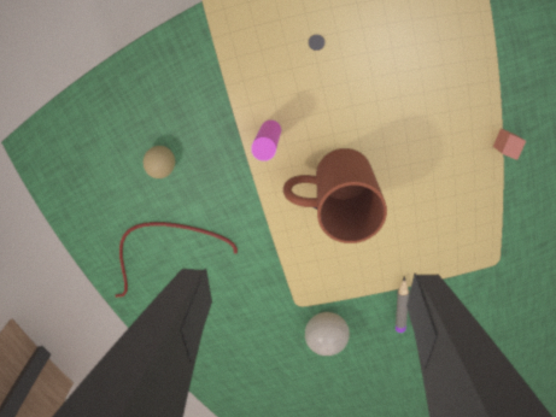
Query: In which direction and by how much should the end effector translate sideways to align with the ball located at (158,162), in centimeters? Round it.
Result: Left: 18 centimeters
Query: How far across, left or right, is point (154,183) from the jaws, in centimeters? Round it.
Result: Left: 21 centimeters
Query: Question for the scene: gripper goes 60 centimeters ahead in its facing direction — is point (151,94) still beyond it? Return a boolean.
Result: False
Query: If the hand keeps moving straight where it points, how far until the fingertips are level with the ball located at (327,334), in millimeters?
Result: 272 millimeters
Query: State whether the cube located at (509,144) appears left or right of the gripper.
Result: Right
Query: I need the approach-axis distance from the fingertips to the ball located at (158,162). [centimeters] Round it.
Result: 29 centimeters
